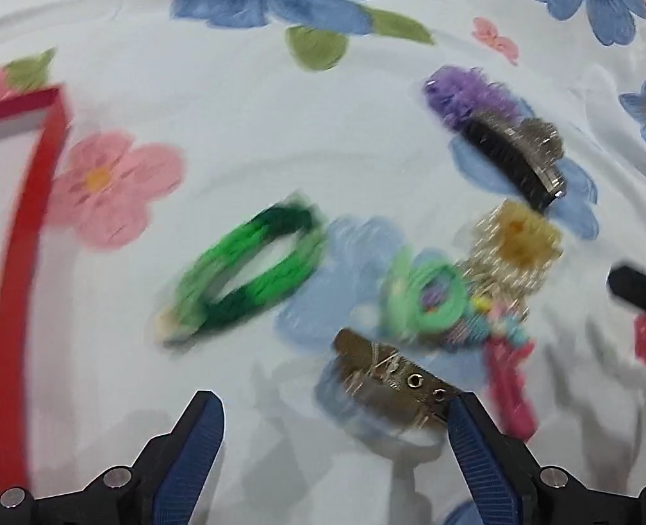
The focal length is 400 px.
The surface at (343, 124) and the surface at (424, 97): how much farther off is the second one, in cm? Estimated 5.5 cm.
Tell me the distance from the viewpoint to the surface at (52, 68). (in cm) The depth is 20.3 cm.
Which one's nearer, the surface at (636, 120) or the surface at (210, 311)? That would be the surface at (210, 311).
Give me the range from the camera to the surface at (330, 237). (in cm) Depth: 19.6 cm.
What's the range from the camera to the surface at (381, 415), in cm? Estimated at 15.2 cm.
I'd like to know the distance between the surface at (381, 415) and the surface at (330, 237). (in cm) Looks like 8.9 cm.
